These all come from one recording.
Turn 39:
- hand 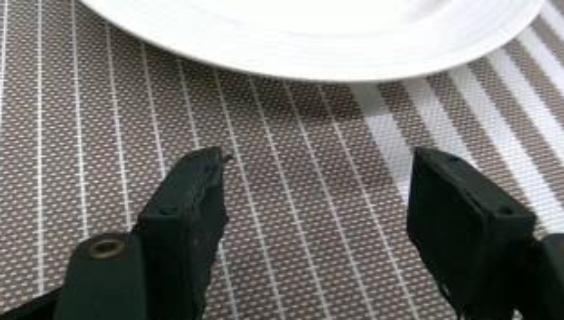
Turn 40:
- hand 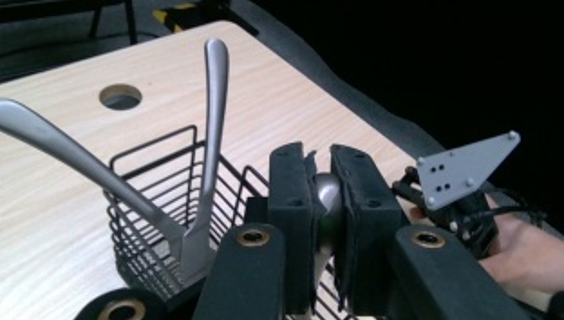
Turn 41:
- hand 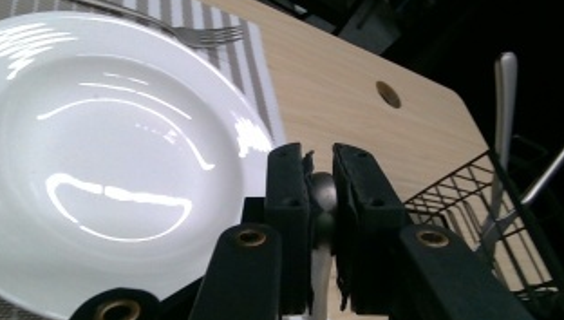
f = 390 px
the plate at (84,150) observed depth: 24.7 cm
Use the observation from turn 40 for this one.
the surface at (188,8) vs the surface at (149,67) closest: The surface at (149,67)
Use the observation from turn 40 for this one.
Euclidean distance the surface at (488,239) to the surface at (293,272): 31.5 cm
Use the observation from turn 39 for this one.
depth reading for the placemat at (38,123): 13.6 cm
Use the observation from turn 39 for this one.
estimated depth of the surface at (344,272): 12.0 cm
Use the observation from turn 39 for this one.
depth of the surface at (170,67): 15.3 cm
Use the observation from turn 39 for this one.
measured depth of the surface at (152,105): 14.4 cm
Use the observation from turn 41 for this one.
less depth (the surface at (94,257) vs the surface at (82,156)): The surface at (94,257)
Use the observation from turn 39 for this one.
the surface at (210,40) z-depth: 11.6 cm
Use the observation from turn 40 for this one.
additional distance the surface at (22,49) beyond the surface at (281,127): 86.2 cm
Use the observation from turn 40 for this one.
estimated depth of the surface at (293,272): 8.1 cm
